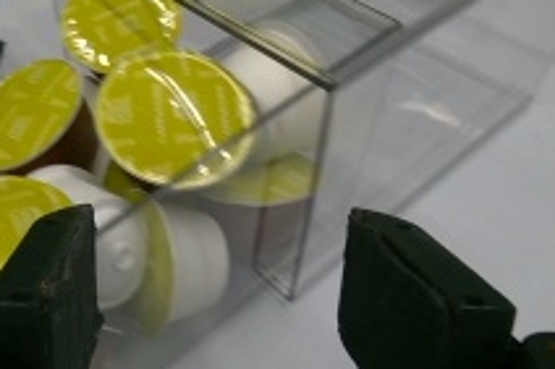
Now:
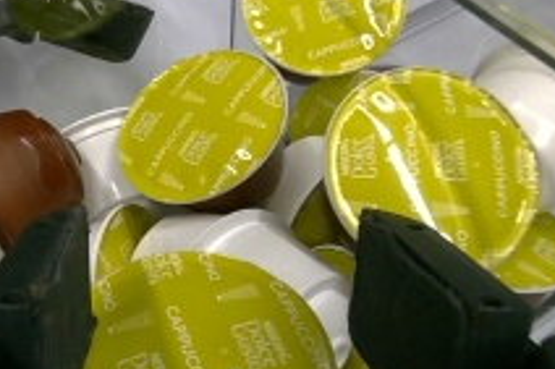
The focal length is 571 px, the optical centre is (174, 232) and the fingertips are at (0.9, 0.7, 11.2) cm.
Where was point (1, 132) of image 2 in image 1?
out of view
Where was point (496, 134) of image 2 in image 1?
[219, 87]
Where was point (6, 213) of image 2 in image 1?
out of view
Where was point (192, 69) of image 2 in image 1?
[21, 76]
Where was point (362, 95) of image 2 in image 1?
[123, 69]
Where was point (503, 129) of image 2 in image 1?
[225, 84]
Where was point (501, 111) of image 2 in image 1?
[225, 73]
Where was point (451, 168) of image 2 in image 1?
[187, 111]
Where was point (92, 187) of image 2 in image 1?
out of view
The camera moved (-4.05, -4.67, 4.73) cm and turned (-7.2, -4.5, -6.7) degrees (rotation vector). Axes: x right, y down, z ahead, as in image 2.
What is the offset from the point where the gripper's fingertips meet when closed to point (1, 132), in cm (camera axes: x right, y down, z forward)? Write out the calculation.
Same point in image 1: out of view, so can't triangulate
Depth ≈ 15.7 cm
Right of the camera = (x − centre x) × depth / focal length = (1 − 174) × 15.7 / 571 = -4.8 cm
Down from the camera = (y − centre y) × depth / focal length = (132 − 232) × 15.7 / 571 = -2.7 cm
From the fingertips = (right, down, depth) − fingertips = (-4.8, -2.7, 15.7) − (0.9, 0.7, 11.2) = (-5.7, -3.4, 4.5) cm
If I closed now, would that point be between the fingertips? no
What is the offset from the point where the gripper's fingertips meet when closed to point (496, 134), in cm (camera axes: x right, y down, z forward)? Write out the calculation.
Same point in image 1: (219, 87)
Lens distortion: small
With the camera's turn undone = (219, 87) rotated by (7.2, 4.5, 6.7) degrees = (289, 15)
Disparity in x = 289 − 496 = -207 px
Pixels from centre = 289 − 174 = 115 px
Depth = (focal length × move right − pixels from centre × move ahead) / disparity = (571 × (-4.05) − 115 × 4.73) / (-207) = (-2312.55 − 543.95) / (-207) = -2856.5 / (-207) = 13.8 cm
Right of the camera = (x − centre x) × depth / focal length = (496 − 174) × 13.8 / 571 = 7.8 cm
Down from the camera = (y − centre y) × depth / focal length = (134 − 232) × 13.8 / 571 = -2.4 cm
From the fingertips = (right, down, depth) − fingertips = (7.8, -2.4, 13.8) − (0.9, 0.7, 11.2) = (6.9, -3.1, 2.6) cm
If I closed now, would that point be between the fingertips? no
